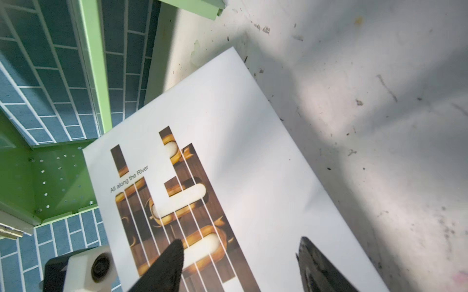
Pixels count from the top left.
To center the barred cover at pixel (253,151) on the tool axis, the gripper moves 1.5 centimetres right and 2.6 centimetres up.
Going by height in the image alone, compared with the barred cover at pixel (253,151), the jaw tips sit lower.
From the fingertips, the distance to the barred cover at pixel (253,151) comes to 6.9 centimetres.
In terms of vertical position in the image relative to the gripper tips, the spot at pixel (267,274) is further down.
